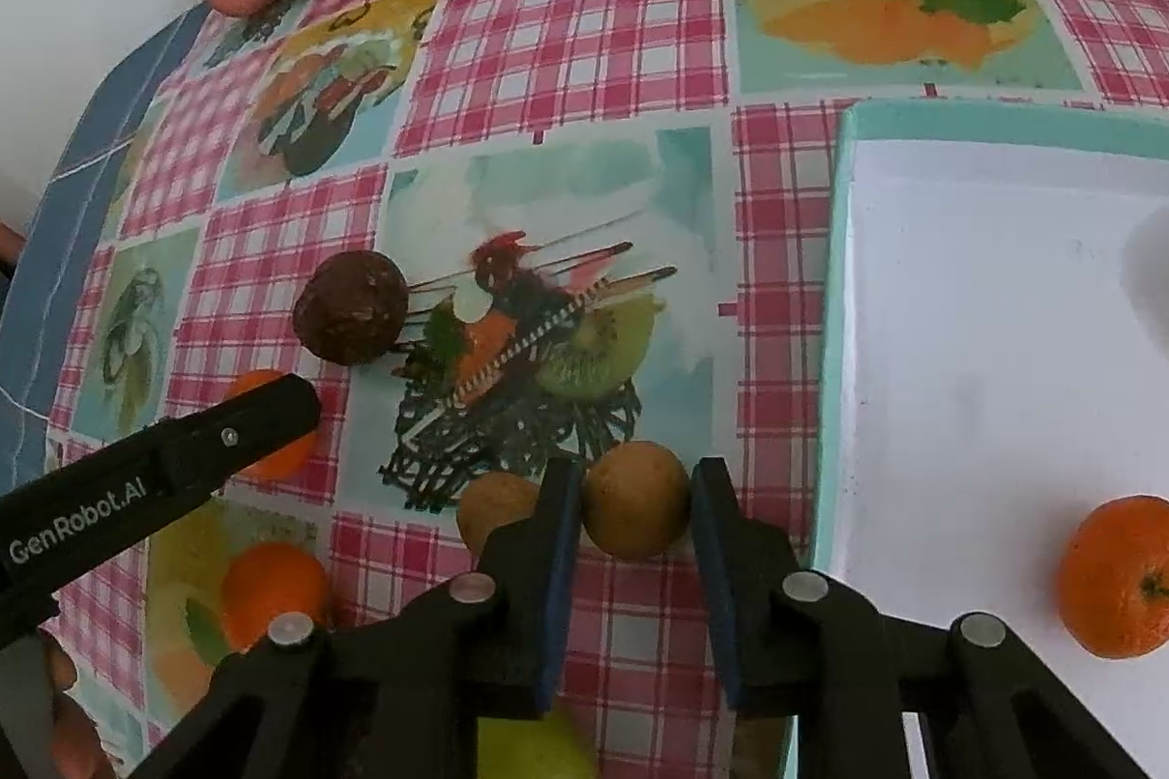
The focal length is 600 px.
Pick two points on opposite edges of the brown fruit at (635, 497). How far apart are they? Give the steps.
Real size ~ 2.5 cm
Endpoints: (635, 441), (635, 560)
Size in the image = 560 - 441 = 119 px
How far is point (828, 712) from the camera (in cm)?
5.2
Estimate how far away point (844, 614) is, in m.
0.069
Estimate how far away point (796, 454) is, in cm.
13.7
